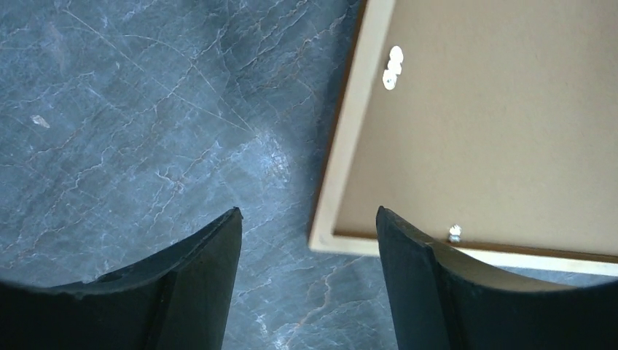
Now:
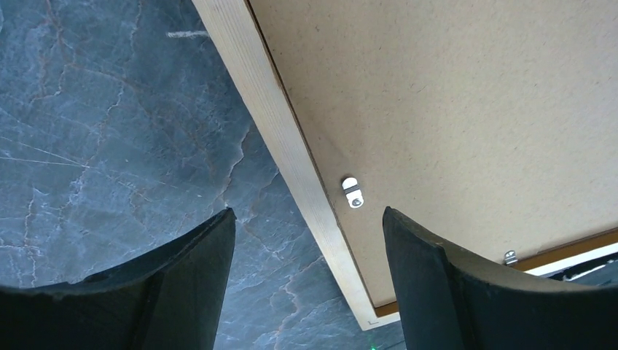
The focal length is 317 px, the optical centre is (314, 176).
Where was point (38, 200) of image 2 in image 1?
[212, 151]
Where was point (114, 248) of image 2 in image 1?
[231, 203]
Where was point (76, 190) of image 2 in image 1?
[240, 151]
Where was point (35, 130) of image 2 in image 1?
[246, 105]
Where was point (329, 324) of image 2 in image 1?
[340, 329]
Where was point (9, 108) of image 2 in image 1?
[243, 88]
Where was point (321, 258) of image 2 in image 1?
[362, 257]
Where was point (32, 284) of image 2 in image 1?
[155, 216]
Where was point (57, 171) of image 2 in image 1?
[238, 134]
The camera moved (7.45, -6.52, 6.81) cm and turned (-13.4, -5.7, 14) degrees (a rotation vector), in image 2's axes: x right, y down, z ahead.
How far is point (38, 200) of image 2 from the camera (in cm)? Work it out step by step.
In image 1: (212, 151)
Lens distortion: small
Without the rotation = (212, 151) rotated by (13.4, 5.7, -14) degrees = (230, 99)
Disparity in x = 230 - 38 = 192 px
Pixels from centre = 230 - 314 = -84 px
Depth = (focal length × move right - pixels from centre × move ahead) / disparity = (317 × 7.45 - (-84) × 6.81) / 192 = (2361.65 - (-572.04)) / 192 = 2933.69 / 192 = 15.3 cm
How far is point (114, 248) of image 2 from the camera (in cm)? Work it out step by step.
In image 1: (231, 203)
Lens distortion: small
Without the rotation = (231, 203) rotated by (13.4, 5.7, -14) degrees = (264, 145)
Disparity in x = 264 - 114 = 150 px
Pixels from centre = 264 - 314 = -50 px
Depth = (focal length × move right - pixels from centre × move ahead) / disparity = (317 × 7.45 - (-50) × 6.81) / 150 = (2361.65 - (-340.5)) / 150 = 2702.15 / 150 = 18.0 cm
